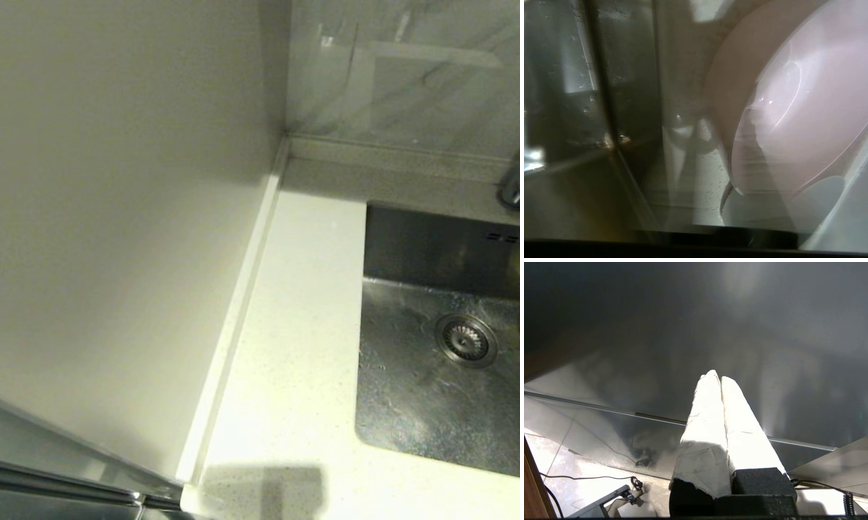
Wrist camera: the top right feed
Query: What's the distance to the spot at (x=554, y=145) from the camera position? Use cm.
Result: 33.6 cm.
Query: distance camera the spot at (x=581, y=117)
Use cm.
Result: 33.7 cm.
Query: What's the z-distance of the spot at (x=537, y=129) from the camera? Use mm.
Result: 317 mm.
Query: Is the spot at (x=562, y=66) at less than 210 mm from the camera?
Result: No.
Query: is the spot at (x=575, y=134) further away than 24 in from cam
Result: No.
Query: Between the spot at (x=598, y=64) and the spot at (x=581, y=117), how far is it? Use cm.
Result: 8.4 cm.
